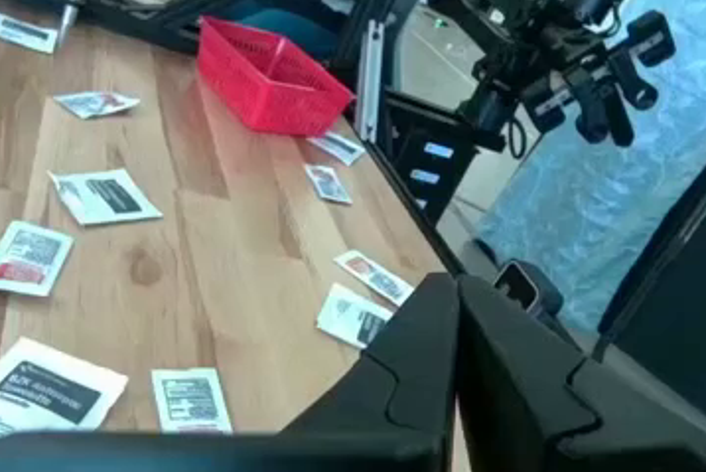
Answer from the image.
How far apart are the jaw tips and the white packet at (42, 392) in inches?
From the end effector fingertips to the white packet at (42, 392) it is 9.0in.

